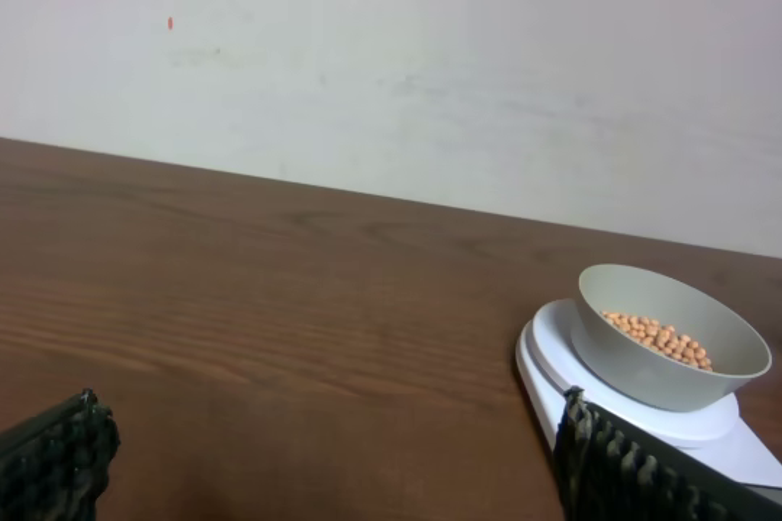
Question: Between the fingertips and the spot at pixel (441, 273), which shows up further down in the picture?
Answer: the fingertips

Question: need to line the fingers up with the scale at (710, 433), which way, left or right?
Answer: right

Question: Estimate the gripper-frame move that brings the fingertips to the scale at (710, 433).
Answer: 237 mm right, 158 mm down, 149 mm forward

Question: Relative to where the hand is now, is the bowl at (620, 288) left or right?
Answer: right

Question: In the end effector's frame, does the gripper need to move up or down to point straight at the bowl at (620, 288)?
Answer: down

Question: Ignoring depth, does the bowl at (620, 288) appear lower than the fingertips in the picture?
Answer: no

